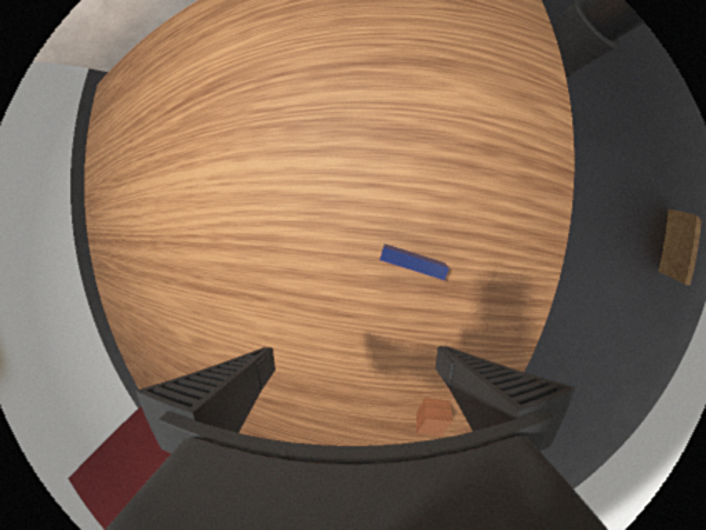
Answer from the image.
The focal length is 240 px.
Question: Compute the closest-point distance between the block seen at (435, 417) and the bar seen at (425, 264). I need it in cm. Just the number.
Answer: 17.6

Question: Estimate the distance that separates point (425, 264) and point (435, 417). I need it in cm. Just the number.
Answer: 19.8

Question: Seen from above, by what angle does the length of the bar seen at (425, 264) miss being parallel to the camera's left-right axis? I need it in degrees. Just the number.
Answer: 15

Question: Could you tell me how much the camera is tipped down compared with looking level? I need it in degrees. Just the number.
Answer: 71

